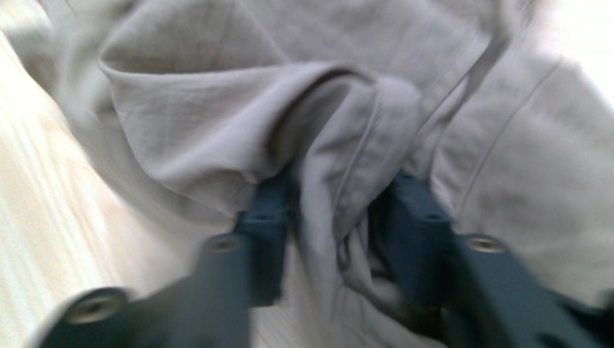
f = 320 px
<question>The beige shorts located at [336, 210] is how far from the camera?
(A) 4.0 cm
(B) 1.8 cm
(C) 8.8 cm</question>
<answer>C</answer>
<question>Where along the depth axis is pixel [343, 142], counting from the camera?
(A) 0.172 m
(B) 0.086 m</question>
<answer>B</answer>
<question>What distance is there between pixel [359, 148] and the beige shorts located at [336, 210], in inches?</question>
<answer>0.7 in</answer>
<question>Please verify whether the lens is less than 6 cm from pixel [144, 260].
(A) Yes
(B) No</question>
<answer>B</answer>
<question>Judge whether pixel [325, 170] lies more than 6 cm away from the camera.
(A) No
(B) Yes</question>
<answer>B</answer>
